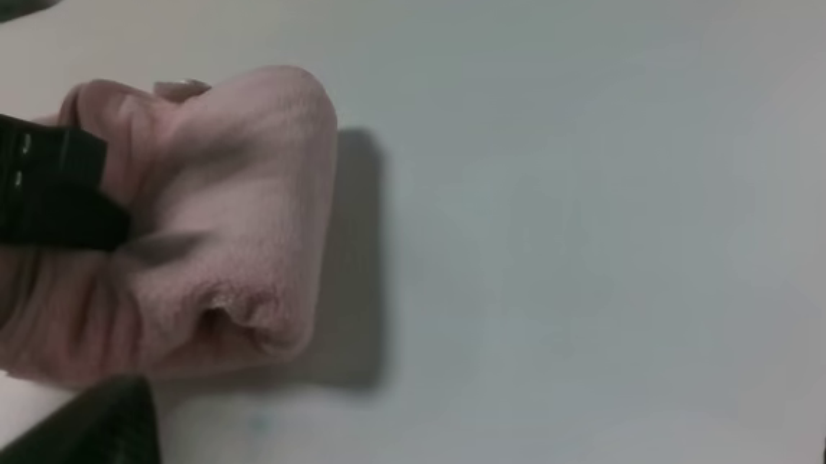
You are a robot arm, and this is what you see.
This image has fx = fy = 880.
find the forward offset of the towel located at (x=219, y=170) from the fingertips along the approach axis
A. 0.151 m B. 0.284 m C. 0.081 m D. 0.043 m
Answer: B. 0.284 m
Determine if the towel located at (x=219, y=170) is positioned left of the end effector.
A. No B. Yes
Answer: B. Yes
